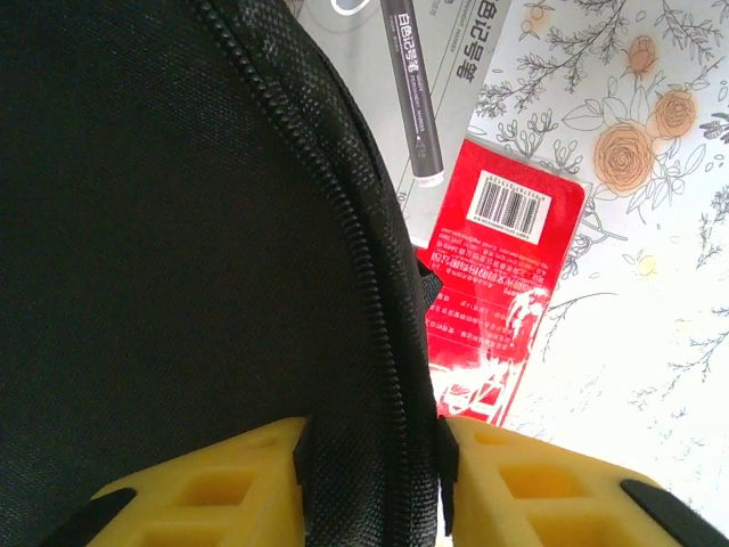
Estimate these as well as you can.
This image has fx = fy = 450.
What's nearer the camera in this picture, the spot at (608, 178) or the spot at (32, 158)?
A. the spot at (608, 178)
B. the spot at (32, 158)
B

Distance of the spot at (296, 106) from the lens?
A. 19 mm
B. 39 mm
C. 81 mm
C

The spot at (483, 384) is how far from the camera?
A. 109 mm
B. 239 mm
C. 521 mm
B

